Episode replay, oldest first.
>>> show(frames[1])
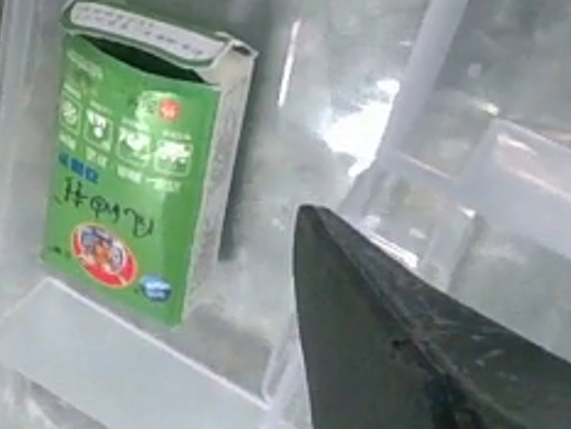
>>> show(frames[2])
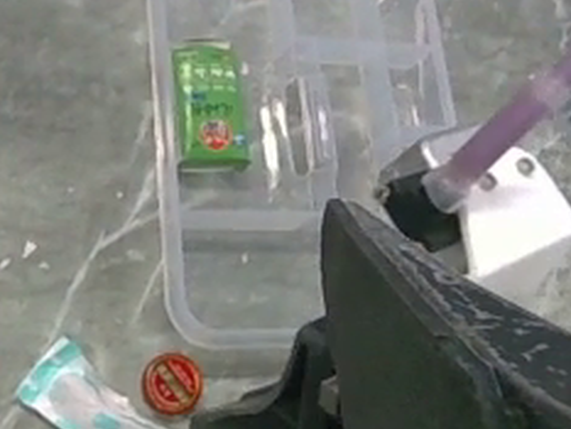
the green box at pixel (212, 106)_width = 3.4 centimetres
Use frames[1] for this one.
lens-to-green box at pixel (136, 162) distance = 17.4 centimetres
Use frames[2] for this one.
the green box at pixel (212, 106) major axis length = 6.3 centimetres
